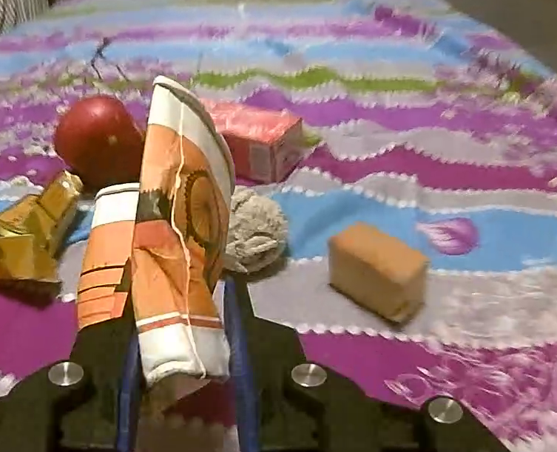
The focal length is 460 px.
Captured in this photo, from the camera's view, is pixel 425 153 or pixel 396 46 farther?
pixel 396 46

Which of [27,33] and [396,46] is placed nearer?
[396,46]

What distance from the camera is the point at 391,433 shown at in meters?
0.073

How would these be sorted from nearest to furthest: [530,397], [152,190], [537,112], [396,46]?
[152,190] → [530,397] → [537,112] → [396,46]

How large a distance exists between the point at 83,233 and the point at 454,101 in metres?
0.376

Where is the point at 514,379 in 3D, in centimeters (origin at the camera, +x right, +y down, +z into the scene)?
(11.5, 7.4, 18.8)

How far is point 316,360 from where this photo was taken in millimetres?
196

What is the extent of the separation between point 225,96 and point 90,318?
0.352 meters

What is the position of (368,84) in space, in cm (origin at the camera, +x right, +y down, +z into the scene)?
(9.9, -14.6, 46.2)

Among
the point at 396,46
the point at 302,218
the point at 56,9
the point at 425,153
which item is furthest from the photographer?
the point at 56,9

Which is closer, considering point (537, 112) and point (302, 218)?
point (302, 218)

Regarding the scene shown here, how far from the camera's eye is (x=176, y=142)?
11.5 cm

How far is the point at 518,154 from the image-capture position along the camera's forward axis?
0.355 m

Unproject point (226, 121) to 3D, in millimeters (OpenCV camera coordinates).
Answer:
(-37, -77, 329)

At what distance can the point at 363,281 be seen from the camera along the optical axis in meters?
0.209

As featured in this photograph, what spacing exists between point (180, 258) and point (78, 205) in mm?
212

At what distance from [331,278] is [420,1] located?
2.662ft

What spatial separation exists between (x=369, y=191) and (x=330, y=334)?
11.9 centimetres

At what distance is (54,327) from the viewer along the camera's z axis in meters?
0.202

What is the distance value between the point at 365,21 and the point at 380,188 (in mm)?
488

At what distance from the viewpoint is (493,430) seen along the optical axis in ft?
0.542

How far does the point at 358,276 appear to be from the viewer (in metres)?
0.210

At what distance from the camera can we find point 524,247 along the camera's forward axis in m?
0.260
